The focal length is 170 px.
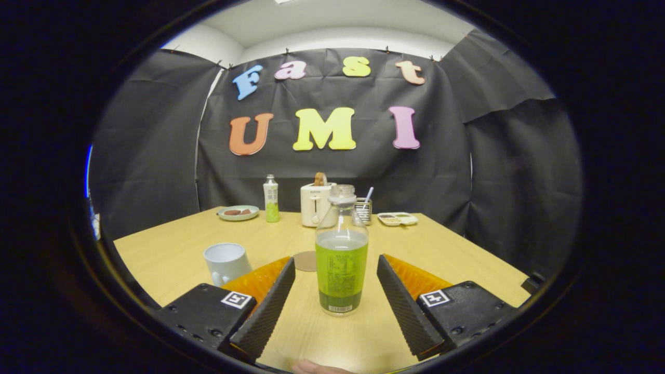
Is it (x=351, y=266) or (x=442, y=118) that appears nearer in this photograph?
(x=351, y=266)

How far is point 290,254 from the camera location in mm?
372

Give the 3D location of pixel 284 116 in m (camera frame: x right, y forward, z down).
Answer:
(-0.314, 0.870, -0.502)

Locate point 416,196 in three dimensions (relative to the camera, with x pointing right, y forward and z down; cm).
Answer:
(44.3, 85.9, 3.7)

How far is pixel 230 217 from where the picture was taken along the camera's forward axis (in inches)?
23.80

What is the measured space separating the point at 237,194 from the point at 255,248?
2.149ft

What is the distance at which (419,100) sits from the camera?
800 millimetres

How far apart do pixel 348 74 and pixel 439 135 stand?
72.5 cm

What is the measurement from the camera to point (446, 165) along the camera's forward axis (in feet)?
2.688

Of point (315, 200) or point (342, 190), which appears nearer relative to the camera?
point (342, 190)

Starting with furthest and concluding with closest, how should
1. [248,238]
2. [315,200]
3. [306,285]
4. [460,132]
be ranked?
[460,132] → [315,200] → [248,238] → [306,285]

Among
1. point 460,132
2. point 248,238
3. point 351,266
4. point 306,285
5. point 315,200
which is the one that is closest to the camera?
point 351,266

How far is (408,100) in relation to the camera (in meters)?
0.819

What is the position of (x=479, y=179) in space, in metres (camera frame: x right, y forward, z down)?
(0.830, 0.703, -0.072)

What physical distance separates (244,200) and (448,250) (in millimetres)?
1020

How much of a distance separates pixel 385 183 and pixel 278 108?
0.819 metres

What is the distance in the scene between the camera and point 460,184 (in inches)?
31.53

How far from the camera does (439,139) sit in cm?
81.7

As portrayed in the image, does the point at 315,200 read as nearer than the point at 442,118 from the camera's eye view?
Yes

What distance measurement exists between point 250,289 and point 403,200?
35.11 inches

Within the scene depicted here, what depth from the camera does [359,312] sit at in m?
0.173

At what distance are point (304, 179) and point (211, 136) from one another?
0.808 metres

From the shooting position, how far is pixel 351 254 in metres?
0.153
